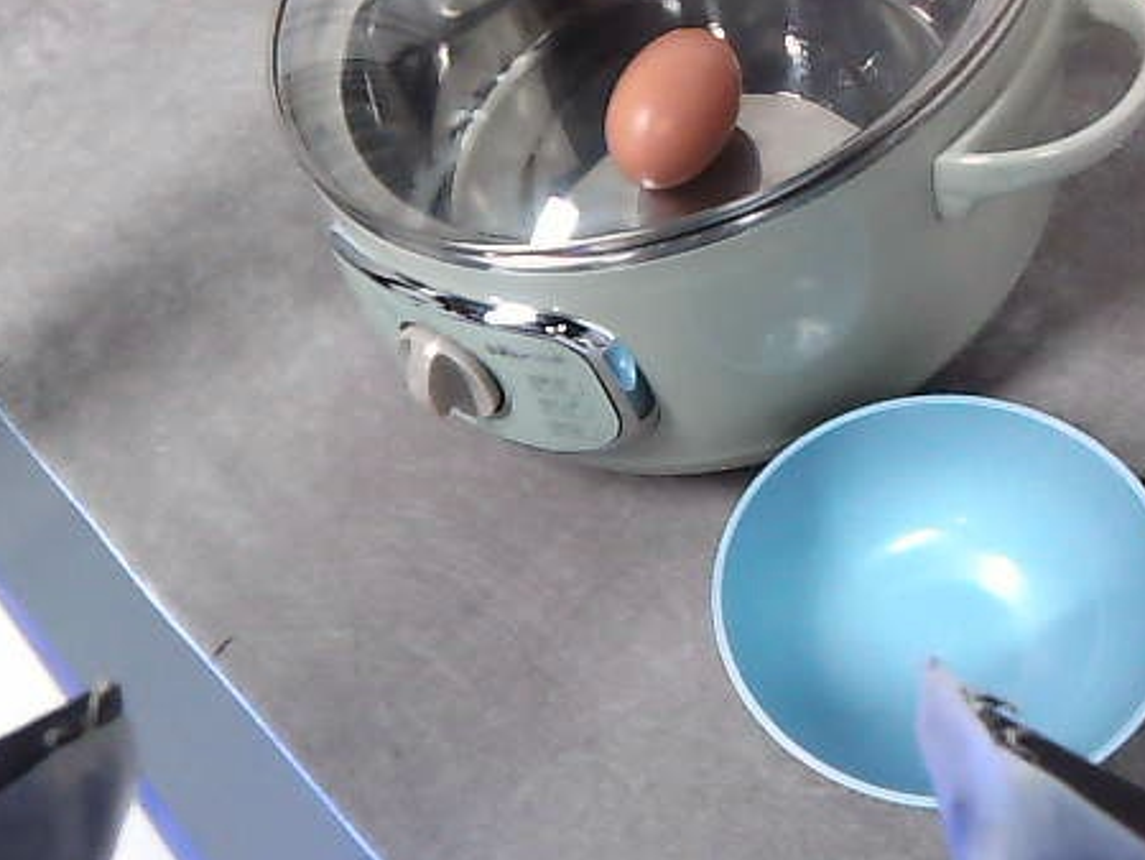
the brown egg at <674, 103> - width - 4.2 cm
